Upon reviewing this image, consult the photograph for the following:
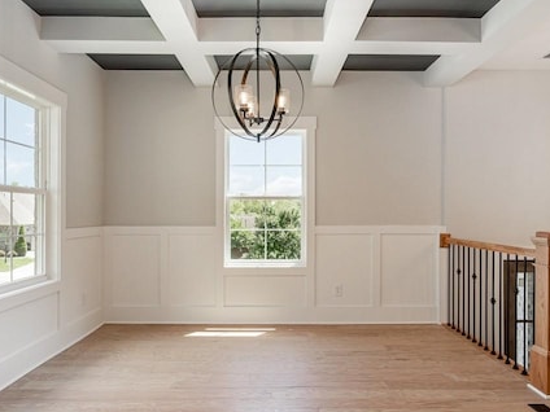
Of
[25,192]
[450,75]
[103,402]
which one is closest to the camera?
[103,402]

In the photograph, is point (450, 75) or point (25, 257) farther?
point (450, 75)

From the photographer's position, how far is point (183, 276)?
475 cm

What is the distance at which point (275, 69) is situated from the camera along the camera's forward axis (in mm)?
2883

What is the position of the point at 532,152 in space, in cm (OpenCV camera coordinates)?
(272, -57, 477)

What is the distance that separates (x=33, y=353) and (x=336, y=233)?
2950 millimetres

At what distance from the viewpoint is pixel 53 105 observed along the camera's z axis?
147 inches

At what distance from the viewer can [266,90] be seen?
15.7 ft

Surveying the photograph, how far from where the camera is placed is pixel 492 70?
4800 mm

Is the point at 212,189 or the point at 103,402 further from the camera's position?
the point at 212,189

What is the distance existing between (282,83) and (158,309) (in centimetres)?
272

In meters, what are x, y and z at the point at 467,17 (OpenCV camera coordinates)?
(1.54, -1.51, 3.63)

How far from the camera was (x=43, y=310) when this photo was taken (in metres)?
3.50

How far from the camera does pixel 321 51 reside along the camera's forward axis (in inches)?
150

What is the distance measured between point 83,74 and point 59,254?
1.72 m

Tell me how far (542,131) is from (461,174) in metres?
0.98

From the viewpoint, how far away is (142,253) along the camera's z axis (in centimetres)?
475

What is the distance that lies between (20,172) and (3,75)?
2.44ft

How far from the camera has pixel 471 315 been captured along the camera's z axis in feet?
15.4

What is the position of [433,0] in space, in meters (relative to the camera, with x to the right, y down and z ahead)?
(1.18, -1.52, 3.36)

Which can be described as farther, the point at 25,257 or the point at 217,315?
the point at 217,315

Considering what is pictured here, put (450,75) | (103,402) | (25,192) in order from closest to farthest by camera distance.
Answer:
(103,402)
(25,192)
(450,75)

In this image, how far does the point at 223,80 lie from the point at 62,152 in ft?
5.79
